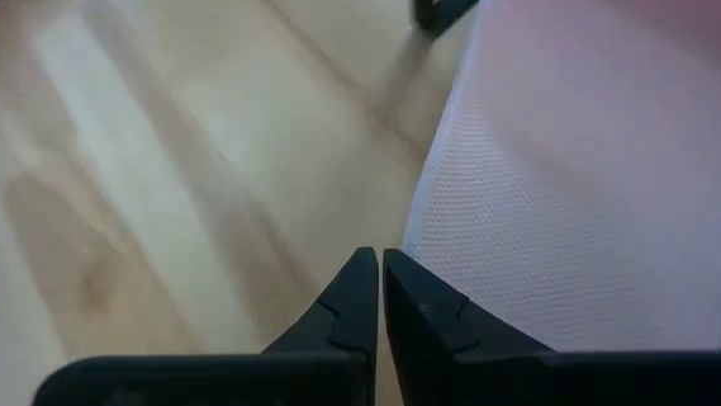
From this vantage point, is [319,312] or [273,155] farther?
[273,155]

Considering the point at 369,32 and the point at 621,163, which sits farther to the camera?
the point at 369,32

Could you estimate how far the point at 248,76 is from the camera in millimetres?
168

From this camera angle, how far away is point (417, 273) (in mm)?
89

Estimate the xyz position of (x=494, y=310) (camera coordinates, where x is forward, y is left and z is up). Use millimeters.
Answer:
(122, -39, -31)

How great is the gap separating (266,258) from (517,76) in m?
0.11

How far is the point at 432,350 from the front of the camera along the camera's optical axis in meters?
0.07

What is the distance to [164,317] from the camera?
141mm

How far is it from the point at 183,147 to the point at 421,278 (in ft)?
0.39

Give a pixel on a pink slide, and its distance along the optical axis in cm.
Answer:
[592,185], 12.8 cm

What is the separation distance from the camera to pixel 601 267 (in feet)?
0.40

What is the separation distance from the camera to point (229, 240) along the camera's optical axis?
14.6 centimetres

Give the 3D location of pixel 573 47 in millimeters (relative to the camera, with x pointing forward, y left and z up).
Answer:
(143, -74, 54)

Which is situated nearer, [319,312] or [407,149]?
[319,312]

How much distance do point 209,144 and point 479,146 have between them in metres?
0.10

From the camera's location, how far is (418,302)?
0.251 ft

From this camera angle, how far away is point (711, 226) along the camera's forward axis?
0.12 m
